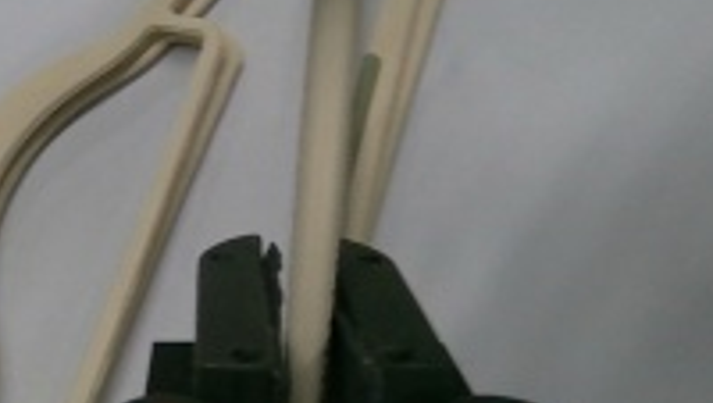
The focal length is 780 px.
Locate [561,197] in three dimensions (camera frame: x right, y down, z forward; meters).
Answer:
(0.059, -0.001, 0.247)

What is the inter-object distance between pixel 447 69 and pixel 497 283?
0.08 meters

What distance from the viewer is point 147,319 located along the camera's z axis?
0.684 feet

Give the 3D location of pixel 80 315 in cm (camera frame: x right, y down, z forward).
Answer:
(-7.7, 3.2, 20.6)

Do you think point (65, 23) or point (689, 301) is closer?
point (689, 301)

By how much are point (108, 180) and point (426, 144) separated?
0.10 metres

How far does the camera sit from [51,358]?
198 millimetres

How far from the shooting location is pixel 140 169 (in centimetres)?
23.6

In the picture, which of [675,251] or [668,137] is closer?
[675,251]

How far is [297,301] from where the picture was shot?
8.8 cm

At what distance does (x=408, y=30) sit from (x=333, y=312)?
19.9 cm

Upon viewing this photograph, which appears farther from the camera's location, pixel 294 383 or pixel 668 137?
pixel 668 137

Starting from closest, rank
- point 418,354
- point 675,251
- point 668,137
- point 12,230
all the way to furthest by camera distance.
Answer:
1. point 418,354
2. point 12,230
3. point 675,251
4. point 668,137

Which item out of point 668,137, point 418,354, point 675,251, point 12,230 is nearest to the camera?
point 418,354

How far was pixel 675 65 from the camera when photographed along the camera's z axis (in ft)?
0.92

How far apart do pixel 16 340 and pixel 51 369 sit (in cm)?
1.4

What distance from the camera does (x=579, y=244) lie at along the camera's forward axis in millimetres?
238

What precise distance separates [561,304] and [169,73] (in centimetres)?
14.3

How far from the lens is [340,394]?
0.09 metres

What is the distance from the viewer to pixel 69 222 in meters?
0.22

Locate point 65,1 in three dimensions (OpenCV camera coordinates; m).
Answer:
(-0.106, -0.073, 0.273)

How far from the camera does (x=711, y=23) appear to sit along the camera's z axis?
11.58 inches

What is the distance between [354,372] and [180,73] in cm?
19.7
